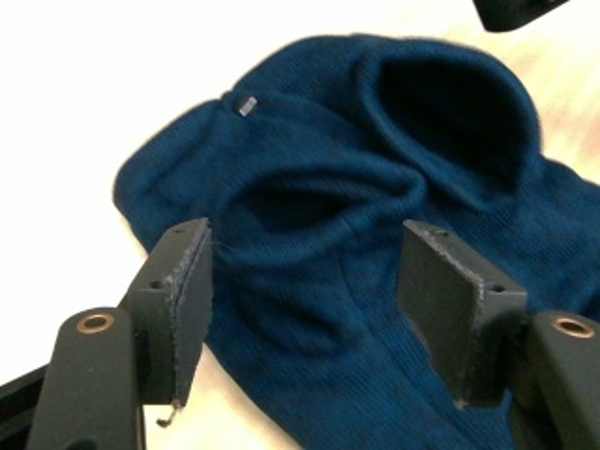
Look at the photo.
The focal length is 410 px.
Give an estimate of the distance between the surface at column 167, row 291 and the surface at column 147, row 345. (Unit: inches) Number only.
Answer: 0.4
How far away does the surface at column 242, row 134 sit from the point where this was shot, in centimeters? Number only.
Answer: 19.1
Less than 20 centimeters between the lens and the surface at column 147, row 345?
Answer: yes
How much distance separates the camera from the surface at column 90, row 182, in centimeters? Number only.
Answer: 19.6
